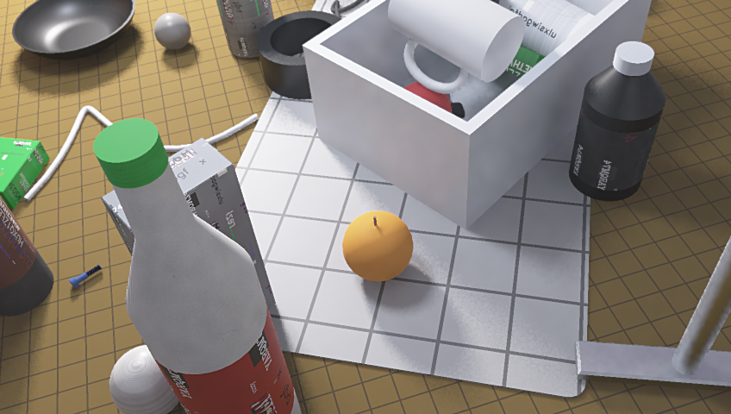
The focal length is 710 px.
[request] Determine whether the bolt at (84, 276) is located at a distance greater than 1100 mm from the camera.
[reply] No
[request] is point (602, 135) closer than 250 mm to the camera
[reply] No
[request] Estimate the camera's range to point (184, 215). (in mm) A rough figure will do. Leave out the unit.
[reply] 360
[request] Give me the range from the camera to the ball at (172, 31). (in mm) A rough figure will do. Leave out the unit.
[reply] 864
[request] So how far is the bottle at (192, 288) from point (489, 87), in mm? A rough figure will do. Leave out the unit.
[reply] 507
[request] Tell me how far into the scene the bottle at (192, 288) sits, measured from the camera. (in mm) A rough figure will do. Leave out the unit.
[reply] 375
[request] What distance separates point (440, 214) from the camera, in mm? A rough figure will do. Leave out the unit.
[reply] 676
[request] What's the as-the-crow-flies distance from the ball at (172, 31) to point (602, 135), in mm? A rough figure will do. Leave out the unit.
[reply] 529
